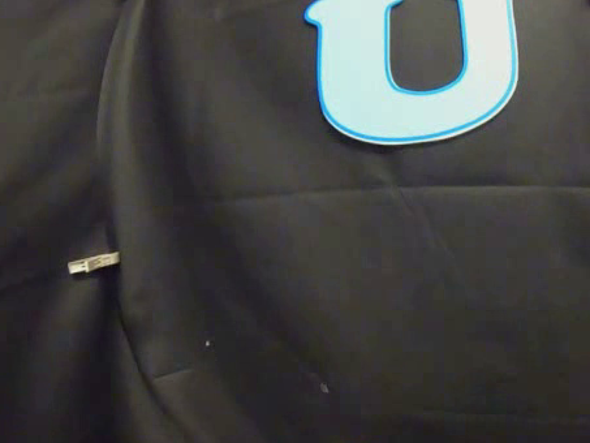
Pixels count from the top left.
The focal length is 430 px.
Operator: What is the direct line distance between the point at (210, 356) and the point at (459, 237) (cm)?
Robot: 43.8cm.
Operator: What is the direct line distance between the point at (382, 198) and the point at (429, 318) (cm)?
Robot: 16.4cm.
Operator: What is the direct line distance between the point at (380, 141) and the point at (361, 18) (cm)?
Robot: 18.4cm.
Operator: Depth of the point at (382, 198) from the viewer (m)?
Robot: 0.470m.
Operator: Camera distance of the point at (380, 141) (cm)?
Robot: 46.6cm.
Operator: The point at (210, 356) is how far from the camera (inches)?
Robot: 25.3in.
